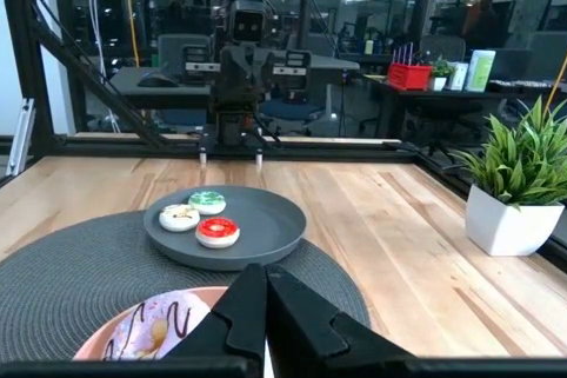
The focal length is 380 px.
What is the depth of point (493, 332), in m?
0.331
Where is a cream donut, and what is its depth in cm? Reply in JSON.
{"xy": [179, 216], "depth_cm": 46.6}
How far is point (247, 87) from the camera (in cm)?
53.2
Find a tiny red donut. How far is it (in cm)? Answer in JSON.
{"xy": [215, 227], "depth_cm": 43.9}
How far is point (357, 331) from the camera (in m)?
0.066
